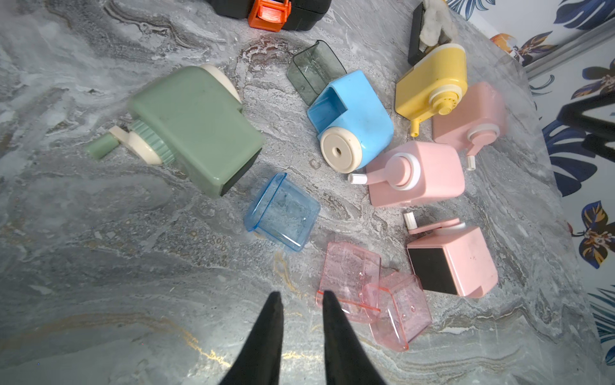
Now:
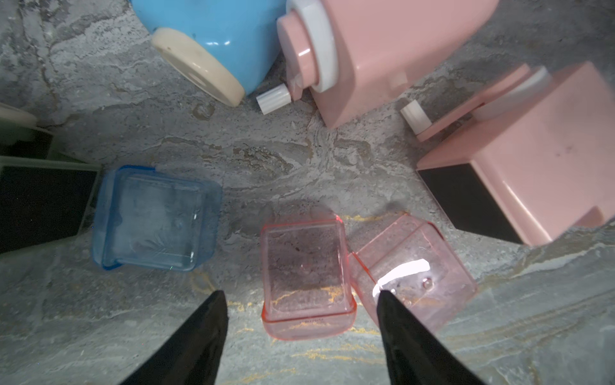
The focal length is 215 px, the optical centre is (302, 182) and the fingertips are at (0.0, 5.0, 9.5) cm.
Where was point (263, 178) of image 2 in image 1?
[334, 216]
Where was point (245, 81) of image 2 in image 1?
[358, 166]
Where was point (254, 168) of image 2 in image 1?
[331, 208]
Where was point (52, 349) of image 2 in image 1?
[147, 277]
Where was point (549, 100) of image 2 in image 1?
[468, 235]
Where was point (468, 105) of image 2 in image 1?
[435, 225]
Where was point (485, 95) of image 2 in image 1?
[442, 224]
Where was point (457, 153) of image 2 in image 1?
[434, 244]
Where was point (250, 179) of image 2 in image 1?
[327, 213]
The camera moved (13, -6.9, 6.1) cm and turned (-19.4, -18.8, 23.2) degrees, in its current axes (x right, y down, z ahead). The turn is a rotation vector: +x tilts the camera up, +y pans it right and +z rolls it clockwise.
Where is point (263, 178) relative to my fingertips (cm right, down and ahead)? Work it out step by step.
Match in image 1: (334, 216)
Lens distortion: small
Without the rotation = (334, 216) rotated by (19.4, 18.8, -23.2) degrees = (410, 110)
Shift in x = 410 - 263 = 147 px
Pixels from centre = 410 - 302 = 108 px
Depth = (focal length * move right - pixels from centre * move ahead) / shift = (215 * 13 - 108 * 6.1) / 147 = (2795 - 658.8) / 147 = 2136.2 / 147 = 14.5 cm
Right of the camera = (x - centre x) * depth / focal length = (263 - 302) * 14.5 / 215 = -2.6 cm
Down from the camera = (y - centre y) * depth / focal length = (178 - 182) * 14.5 / 215 = -0.3 cm
Offset = (right, down, depth) - fingertips = (-2.6, -0.3, 14.5) - (0.0, 5.0, 9.5) = (-2.6, -5.3, 5.0) cm
Between the fingers? no
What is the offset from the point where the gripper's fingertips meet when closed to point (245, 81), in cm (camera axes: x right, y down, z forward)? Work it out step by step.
Match in image 1: (358, 166)
Lens distortion: small
Without the rotation = (358, 166) rotated by (19.4, 18.8, -23.2) degrees = (422, 35)
Shift in x = 422 - 245 = 177 px
Pixels from centre = 422 - 302 = 120 px
Depth = (focal length * move right - pixels from centre * move ahead) / shift = (215 * 13 - 120 * 6.1) / 177 = (2795 - 732) / 177 = 2063 / 177 = 11.7 cm
Right of the camera: about -3.1 cm
Down from the camera: about -5.1 cm
Offset = (right, down, depth) - fingertips = (-3.1, -5.1, 11.7) - (0.0, 5.0, 9.5) = (-3.1, -10.1, 2.2) cm
Between the fingers? no
